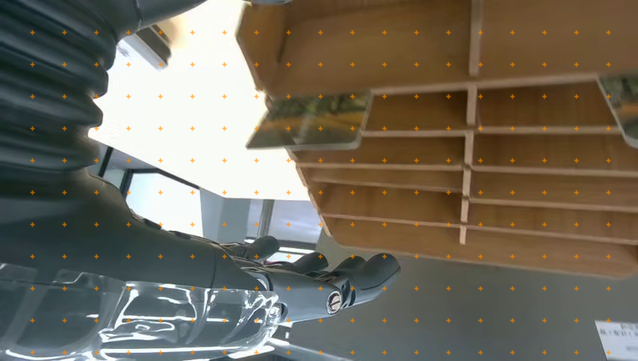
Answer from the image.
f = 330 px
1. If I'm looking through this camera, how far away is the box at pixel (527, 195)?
16.9 cm
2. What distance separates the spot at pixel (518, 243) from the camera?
20.6 cm
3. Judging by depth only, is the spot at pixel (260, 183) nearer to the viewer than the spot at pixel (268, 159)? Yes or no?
no
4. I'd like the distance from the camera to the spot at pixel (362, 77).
14.8 cm
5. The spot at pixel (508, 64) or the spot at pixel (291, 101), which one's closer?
the spot at pixel (508, 64)
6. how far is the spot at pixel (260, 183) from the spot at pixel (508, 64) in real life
56.2 cm
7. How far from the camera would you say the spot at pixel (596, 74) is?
11.3 cm
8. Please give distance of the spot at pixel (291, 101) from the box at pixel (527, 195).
13.2 cm
